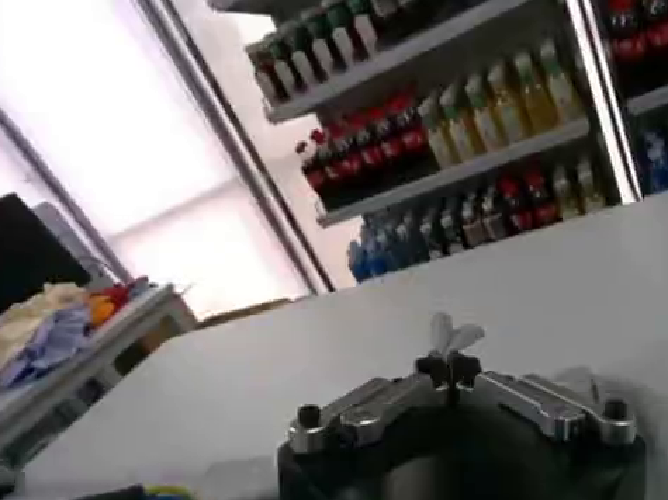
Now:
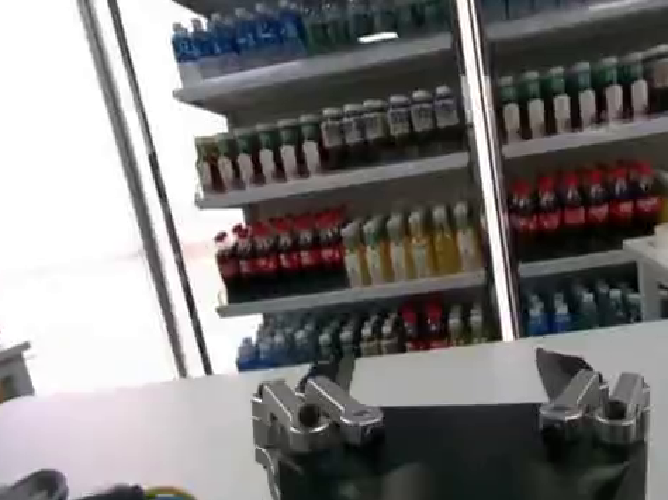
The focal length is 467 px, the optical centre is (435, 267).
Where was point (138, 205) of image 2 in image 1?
[218, 130]
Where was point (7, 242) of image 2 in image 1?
[132, 196]
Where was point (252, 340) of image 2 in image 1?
[358, 243]
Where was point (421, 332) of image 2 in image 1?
[525, 201]
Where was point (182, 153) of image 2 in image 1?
[242, 69]
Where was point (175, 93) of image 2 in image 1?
[211, 4]
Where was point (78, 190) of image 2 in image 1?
[166, 133]
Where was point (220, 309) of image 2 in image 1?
[320, 220]
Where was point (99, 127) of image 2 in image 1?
[161, 64]
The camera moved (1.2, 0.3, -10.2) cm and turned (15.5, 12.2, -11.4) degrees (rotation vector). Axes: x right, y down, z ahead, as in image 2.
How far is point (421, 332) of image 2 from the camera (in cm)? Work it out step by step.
Same point in image 1: (525, 201)
Lens distortion: small
Corrected for the turn = (525, 201) rotated by (-15.5, -12.2, 11.4) degrees = (423, 337)
Parallax in y = 337 - 332 = 5 px, too small to triangulate
Estimated depth ≈ 146.1 cm
